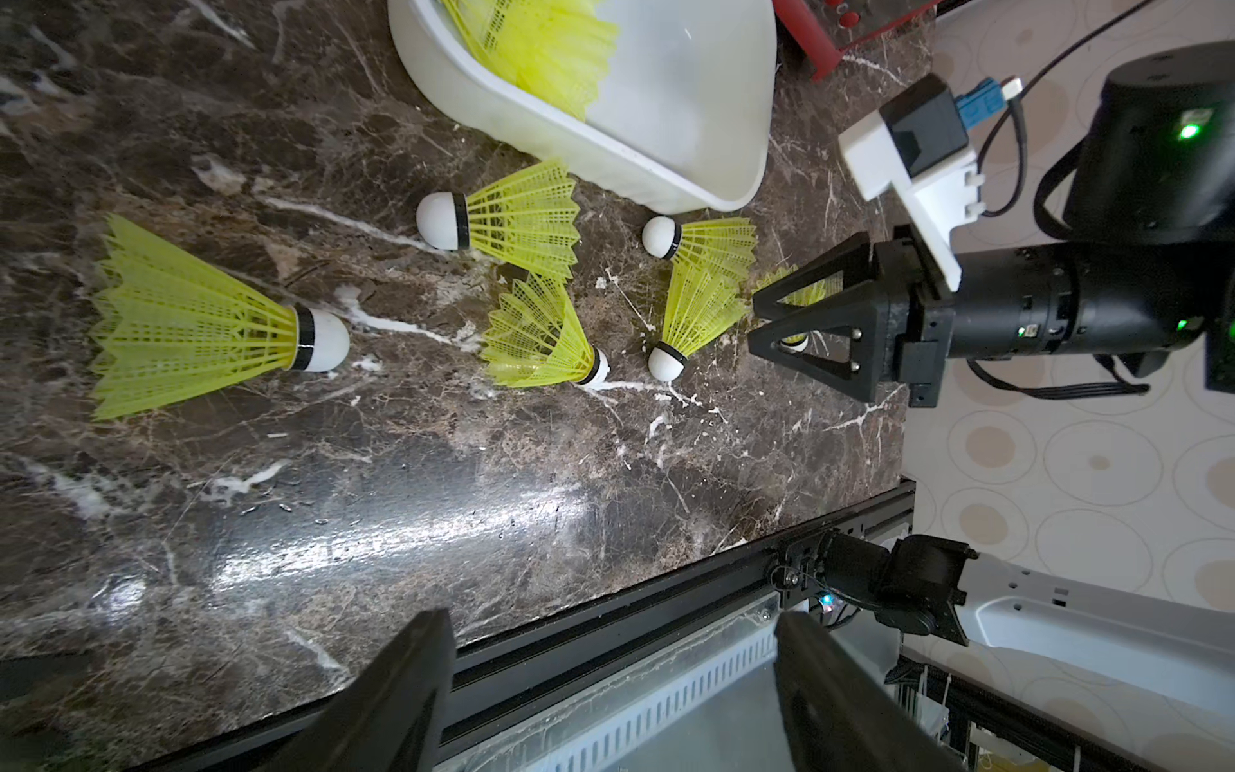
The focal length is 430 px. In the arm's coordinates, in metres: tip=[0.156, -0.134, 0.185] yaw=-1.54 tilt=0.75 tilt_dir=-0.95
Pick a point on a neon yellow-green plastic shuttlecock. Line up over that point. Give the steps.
Neon yellow-green plastic shuttlecock: at (542, 317)
Going straight down, the gripper lands at: (410, 461)
Offset right in the picture: about 0.079 m
Offset up in the picture: about 0.076 m
Picture right, in the arm's axes = (cos(yaw), sin(yaw)) = (cos(-1.54), sin(-1.54)) = (0.031, -1.000)
Picture up, in the arm's axes = (-sin(yaw), cos(yaw)) = (1.000, 0.031)
Move = offset right * picture right + offset up * picture up = 0.079 * (0.031, -1.000) + 0.076 * (1.000, 0.031) = (0.078, -0.077) m
Goal = tip + move = (0.156, -0.134) + (0.078, -0.077) = (0.234, -0.211) m
Distance to move = sqrt(0.078^2 + (-0.077)^2) = 0.110 m
Lined up to begin with (within 0.02 m)? 0.110 >= 0.02, so no
